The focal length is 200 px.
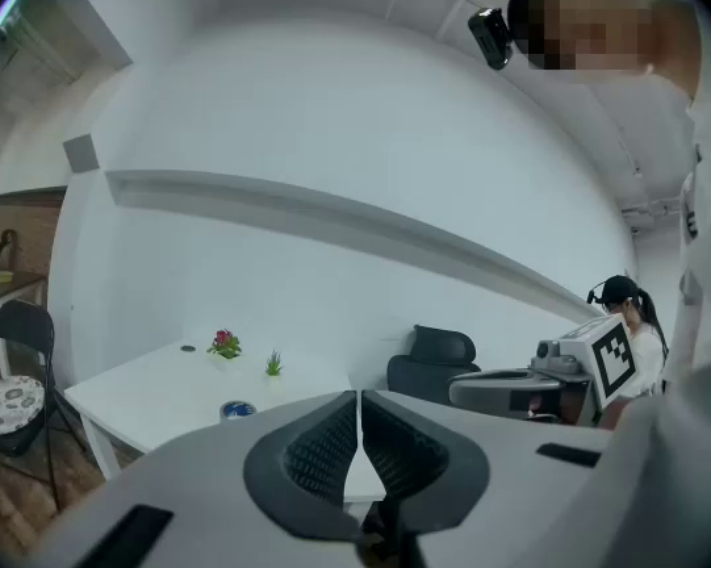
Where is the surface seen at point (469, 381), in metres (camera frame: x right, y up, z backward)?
(0.109, -0.093, -0.160)

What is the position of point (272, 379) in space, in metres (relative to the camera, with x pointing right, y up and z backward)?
(-0.281, -0.318, -0.596)

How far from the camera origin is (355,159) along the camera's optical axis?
697 millimetres

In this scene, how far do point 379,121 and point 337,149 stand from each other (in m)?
0.240

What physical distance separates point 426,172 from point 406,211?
0.206m

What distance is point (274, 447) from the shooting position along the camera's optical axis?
53mm

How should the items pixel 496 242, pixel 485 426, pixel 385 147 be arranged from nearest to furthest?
pixel 485 426
pixel 385 147
pixel 496 242

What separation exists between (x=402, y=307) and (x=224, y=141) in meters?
1.035

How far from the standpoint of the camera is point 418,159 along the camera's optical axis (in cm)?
73.8

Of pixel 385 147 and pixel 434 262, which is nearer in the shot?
pixel 385 147

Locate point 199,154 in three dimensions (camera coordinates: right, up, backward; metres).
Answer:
(-0.621, 0.527, -0.601)

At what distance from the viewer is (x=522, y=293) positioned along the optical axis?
39.91 inches

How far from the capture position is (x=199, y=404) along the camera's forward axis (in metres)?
0.393

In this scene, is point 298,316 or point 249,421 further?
point 298,316

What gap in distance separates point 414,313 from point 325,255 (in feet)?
1.585

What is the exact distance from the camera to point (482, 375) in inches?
7.36

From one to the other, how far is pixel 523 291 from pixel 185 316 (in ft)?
6.045

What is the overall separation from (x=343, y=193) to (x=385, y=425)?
2.392ft

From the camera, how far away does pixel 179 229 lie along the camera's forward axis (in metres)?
0.725

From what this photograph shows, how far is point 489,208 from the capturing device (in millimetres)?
798

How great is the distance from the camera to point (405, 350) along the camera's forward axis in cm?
89.2

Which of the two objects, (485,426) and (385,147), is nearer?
(485,426)

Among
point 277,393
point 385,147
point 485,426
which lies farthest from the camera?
point 385,147
